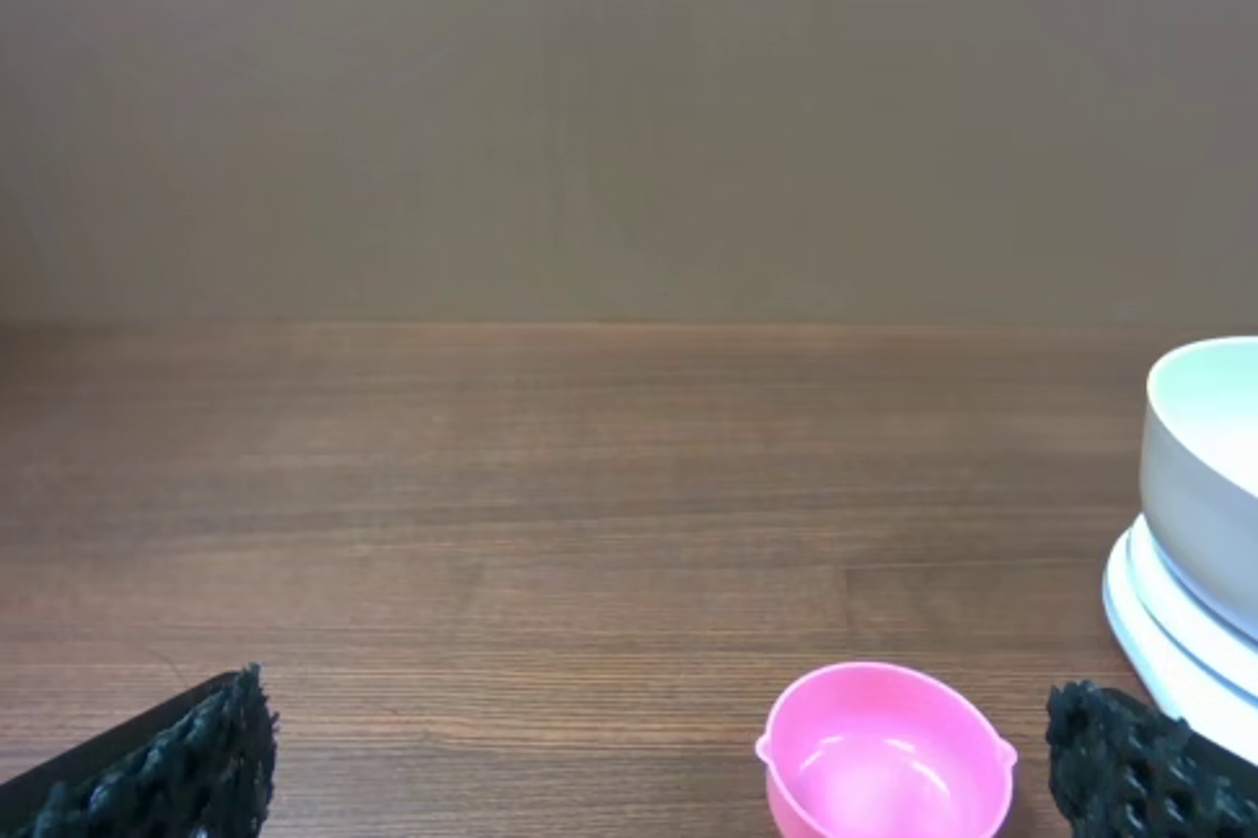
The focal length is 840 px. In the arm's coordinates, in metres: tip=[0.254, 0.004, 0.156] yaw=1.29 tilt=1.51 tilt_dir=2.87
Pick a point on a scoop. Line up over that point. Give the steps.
Scoop: at (883, 756)
Going straight down, the gripper lands: below the image
Error right in the image: about 0.069 m
Error up in the image: about 0.126 m
Image right, in the arm's axes = (cos(yaw), sin(yaw)) = (cos(1.29), sin(1.29)) = (0.277, 0.961)
Image up, in the arm's axes = (-sin(yaw), cos(yaw)) = (-0.961, 0.277)
Move = error right * image right + error up * image up = 0.069 * (0.277, 0.961) + 0.126 * (-0.961, 0.277) = (-0.102, 0.101) m
New position = tip + move = (0.254, 0.004) + (-0.102, 0.101) = (0.152, 0.105) m
Distance to move = sqrt((-0.102)^2 + 0.101^2) = 0.144 m
Lined up already (within 0.02 m)? 0.144 >= 0.02, so no
